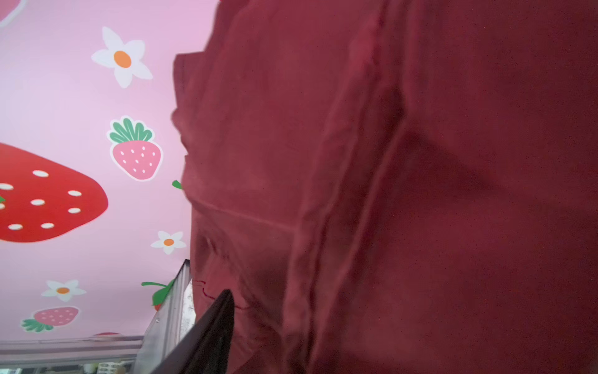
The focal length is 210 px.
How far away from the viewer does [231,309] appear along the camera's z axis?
0.089 m

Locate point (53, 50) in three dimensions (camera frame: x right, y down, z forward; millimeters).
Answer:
(-293, -149, 252)

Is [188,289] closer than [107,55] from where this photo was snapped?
No

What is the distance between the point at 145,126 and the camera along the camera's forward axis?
0.322 m

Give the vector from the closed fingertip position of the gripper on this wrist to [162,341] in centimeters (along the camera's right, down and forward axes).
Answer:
(-25.5, 23.6, 30.8)

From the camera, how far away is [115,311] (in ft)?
1.590

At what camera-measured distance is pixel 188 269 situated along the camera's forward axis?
46.0 centimetres

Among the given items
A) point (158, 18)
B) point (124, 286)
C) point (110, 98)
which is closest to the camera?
point (158, 18)

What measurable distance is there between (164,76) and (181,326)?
1.260 ft

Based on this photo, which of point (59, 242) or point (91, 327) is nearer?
point (59, 242)

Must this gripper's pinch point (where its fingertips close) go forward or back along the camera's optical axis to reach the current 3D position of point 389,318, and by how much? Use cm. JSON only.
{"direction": "back", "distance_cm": 5.4}

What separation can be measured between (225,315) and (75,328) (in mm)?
661

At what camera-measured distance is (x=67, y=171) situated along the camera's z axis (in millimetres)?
316

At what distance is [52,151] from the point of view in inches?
11.76

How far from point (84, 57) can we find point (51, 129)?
10.7 cm

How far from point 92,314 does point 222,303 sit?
0.619m

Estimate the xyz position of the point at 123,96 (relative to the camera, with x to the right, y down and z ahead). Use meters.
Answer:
(-0.244, -0.113, 0.295)

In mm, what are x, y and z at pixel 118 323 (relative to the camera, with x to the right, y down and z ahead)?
(-430, 321, 506)

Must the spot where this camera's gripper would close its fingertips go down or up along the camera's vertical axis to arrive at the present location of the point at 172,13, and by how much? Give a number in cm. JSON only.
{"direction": "up", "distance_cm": 25.6}

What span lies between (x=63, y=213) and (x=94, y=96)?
0.650 ft

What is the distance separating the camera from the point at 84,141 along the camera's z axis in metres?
0.305

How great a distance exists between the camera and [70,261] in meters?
0.388

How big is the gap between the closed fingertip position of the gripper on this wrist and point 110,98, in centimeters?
36.2

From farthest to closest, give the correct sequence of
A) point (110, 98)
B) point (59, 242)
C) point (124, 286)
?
point (124, 286) → point (59, 242) → point (110, 98)

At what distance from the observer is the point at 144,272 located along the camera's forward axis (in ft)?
1.492

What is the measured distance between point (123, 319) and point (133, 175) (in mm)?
387
